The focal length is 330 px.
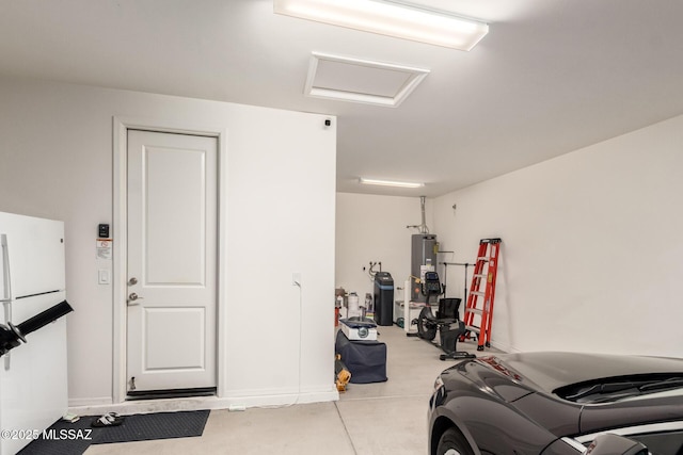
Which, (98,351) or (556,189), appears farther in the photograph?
(556,189)

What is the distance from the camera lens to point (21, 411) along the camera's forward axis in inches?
85.5

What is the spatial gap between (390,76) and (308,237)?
62.6 inches

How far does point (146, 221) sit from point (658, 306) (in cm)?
482

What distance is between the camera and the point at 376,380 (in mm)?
3682

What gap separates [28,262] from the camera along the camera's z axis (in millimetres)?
2268

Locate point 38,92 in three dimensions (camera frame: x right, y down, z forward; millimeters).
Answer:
(-2502, -1121, 2693)

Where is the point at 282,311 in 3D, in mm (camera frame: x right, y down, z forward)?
(-562, 800, 3090)

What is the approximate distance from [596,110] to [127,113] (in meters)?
4.10

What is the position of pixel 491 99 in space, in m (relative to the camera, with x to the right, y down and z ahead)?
(1.26, -1.08, 2.74)

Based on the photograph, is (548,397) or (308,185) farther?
(308,185)

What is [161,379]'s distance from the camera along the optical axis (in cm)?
289

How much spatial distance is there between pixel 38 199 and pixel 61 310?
37.5 inches

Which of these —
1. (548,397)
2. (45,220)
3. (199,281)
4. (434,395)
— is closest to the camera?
(548,397)

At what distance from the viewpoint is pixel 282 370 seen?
3059 mm

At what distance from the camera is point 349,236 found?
714 cm

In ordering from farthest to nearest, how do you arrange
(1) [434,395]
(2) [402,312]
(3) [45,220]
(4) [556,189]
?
1. (2) [402,312]
2. (4) [556,189]
3. (3) [45,220]
4. (1) [434,395]

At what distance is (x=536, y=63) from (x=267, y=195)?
92.4 inches

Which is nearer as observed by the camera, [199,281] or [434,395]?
[434,395]

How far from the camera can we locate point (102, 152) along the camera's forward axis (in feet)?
9.16

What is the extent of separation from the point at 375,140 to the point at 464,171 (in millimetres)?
2044

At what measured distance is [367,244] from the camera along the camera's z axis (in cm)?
723

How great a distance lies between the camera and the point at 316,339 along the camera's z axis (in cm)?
316
